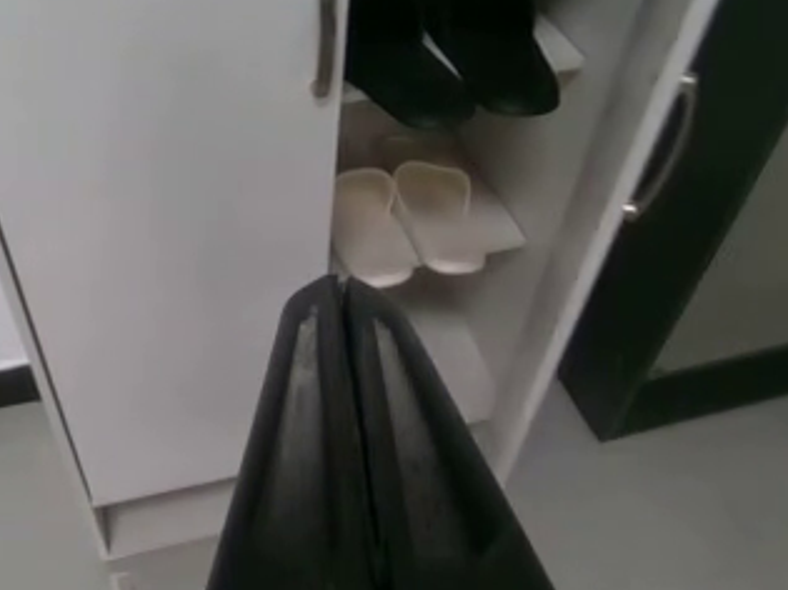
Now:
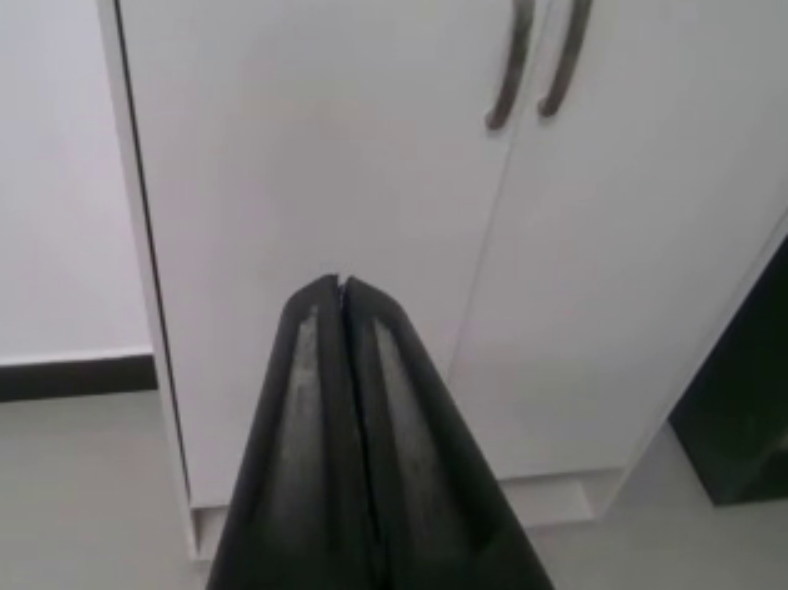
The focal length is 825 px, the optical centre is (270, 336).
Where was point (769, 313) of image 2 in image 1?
[622, 255]
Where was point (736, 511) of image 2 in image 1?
[619, 445]
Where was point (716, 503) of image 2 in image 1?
[601, 440]
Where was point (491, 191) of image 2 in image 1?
[330, 160]
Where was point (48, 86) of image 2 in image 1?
out of view
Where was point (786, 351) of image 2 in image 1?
[641, 288]
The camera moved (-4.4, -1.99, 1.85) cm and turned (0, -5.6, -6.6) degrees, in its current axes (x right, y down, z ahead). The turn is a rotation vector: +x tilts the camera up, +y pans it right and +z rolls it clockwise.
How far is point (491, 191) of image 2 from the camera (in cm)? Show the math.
Match in image 1: (330, 160)
Lens distortion: small
Without the rotation = (330, 160) rotated by (0, 5.6, 6.6) degrees = (432, 171)
Disparity in x = 432 - 491 = -59 px
Pixels from centre = 432 - 270 = 162 px
Depth = (focal length · move right - pixels from centre · move ahead) / disparity = (825 · (-4.4) - 162 · 1.85) / (-59) = (-3630 - 299.7) / (-59) = -3929.7 / (-59) = 66.6 cm
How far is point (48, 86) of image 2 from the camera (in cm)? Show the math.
Match in image 1: out of view, so can't triangulate
Depth by eye ≈ 89.9 cm
